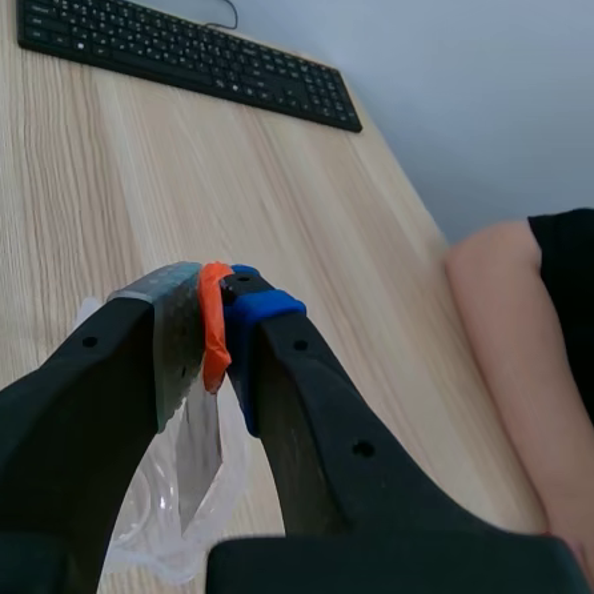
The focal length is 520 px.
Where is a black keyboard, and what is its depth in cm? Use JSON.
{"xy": [71, 21], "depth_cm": 50.8}
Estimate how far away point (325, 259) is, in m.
0.50
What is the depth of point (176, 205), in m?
0.45
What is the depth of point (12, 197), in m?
0.37
